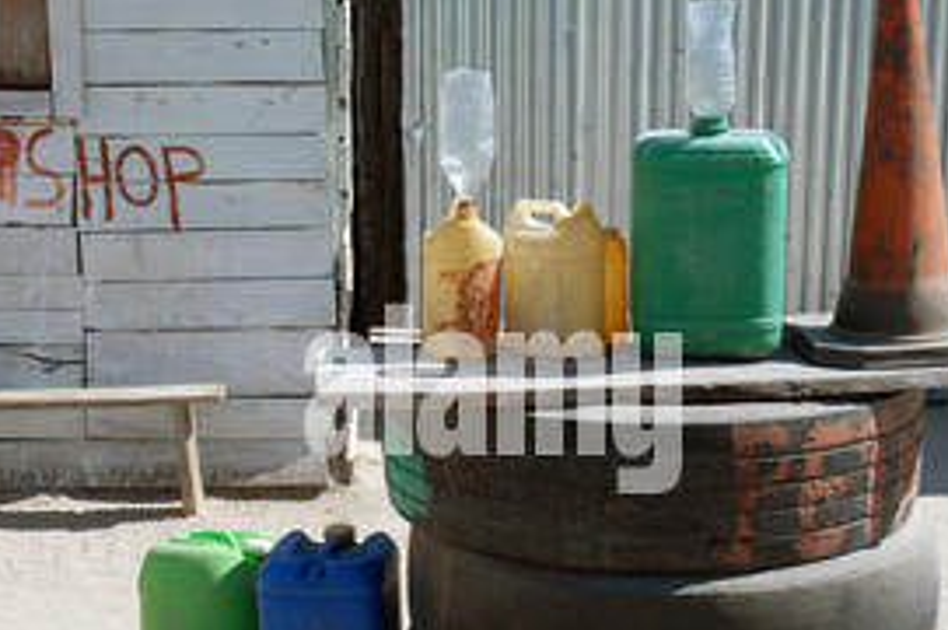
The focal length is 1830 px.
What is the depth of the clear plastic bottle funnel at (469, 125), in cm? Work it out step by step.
Edges: (466, 67), (466, 200)
Physical size ~ 36.3 cm
Size in the image = 200 - 67 = 133 px
Depth = focal length * physical size / size in the image = 1830 * 36.3 / 133 = 499.5 cm
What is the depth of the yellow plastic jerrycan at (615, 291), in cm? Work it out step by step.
Edges: (616, 228), (617, 338)
Physical size ~ 30.2 cm
Size in the image = sqrt((617 - 616)**2 + (338 - 228)**2) = 110 px
Depth = focal length * physical size / size in the image = 1830 * 30.2 / 110 = 502.4 cm
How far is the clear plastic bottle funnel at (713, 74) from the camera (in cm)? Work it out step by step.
Edges: (710, 0), (710, 131)
Physical size ~ 35.0 cm
Size in the image = 131 - 0 = 131 px
Depth = focal length * physical size / size in the image = 1830 * 35.0 / 131 = 488.9 cm
